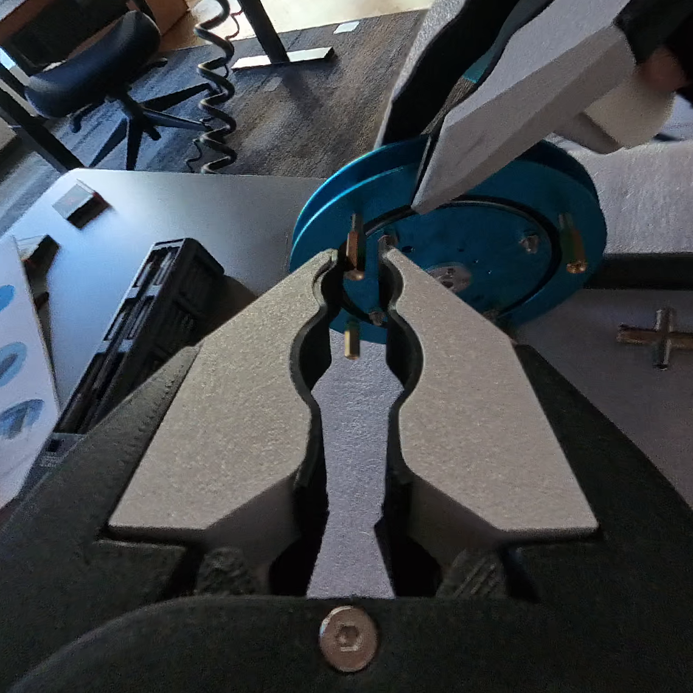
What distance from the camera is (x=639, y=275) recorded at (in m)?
0.203

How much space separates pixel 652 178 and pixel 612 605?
0.827 feet

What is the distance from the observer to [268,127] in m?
1.856

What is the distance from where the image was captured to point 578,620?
5.7cm

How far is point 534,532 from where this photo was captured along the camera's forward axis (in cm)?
6.6

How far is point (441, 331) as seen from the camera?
0.324 feet

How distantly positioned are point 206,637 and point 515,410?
5.4cm

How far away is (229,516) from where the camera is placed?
0.069 metres

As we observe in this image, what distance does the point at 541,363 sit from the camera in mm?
91

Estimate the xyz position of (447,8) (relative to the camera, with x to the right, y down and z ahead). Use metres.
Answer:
(0.030, -0.099, 0.131)

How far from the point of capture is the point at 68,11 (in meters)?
1.124

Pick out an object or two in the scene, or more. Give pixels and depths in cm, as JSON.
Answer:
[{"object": "metal cross wrench", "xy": [687, 339], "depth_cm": 19.0}, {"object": "black rod", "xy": [690, 272], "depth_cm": 19.2}]

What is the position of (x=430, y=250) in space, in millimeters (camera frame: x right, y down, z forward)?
(31, -36, 173)
